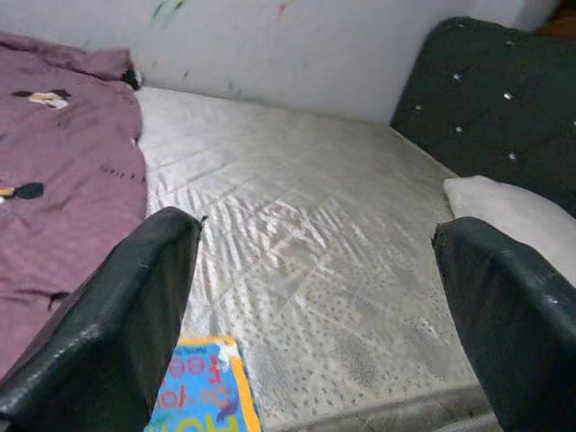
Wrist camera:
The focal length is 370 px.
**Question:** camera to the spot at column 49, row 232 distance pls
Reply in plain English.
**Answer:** Depth: 60.9 cm.

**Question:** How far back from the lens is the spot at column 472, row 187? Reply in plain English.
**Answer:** I'd say 115.1 cm.

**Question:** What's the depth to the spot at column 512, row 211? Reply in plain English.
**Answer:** It's roughly 96.5 cm from the lens.

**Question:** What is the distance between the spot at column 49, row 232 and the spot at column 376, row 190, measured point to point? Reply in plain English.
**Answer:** Roughly 90.3 cm in a straight line.

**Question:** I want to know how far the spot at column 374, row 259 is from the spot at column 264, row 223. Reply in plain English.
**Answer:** It comes to 26.6 cm.

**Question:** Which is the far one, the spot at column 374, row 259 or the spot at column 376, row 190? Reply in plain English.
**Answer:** The spot at column 376, row 190 sits farther back.

